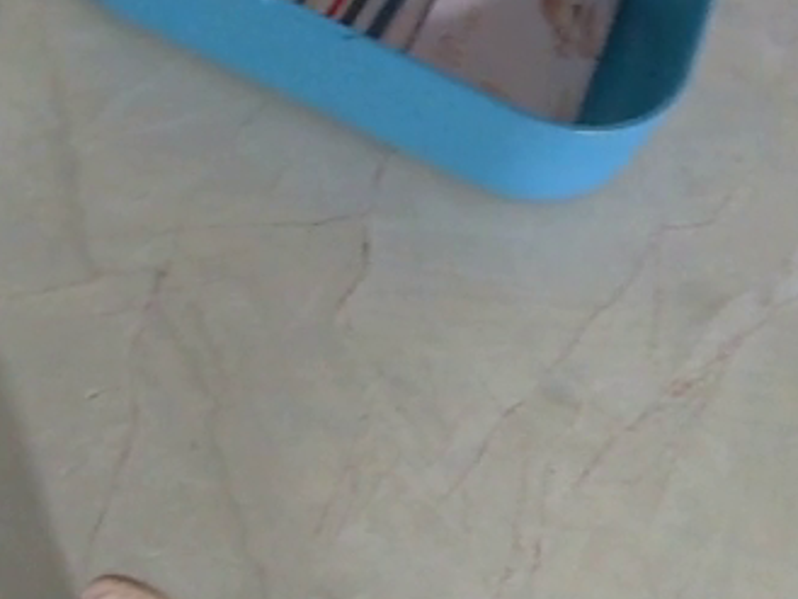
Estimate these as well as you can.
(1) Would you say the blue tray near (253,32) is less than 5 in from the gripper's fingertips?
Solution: No.
